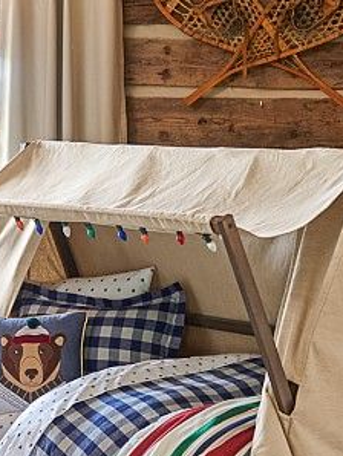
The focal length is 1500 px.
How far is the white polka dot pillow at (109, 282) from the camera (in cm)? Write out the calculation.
Endpoints: (51, 287), (154, 272)
Physical span: about 32.9 cm
Span in pixels = sqrt((154 - 51)^2 + (287 - 272)^2) = 104 px
Depth = focal length * physical span / span in pixels = 1500 * 32.9 / 104 = 474.5 cm
